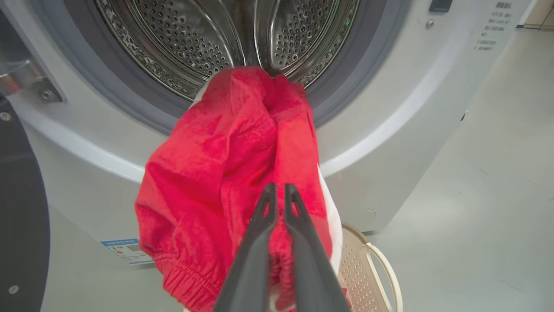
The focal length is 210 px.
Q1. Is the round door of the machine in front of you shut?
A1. No, it's open.

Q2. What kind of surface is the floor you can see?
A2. A smooth, pale grey floor.

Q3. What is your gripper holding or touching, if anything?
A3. My gripper is at the red fabric.

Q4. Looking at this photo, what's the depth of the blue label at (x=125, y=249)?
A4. Approximately 15.0 inches.

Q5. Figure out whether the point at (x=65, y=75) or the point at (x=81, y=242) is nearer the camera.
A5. The point at (x=65, y=75).

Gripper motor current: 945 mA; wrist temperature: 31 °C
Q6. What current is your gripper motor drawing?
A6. My gripper motor is drawing 945 mA.

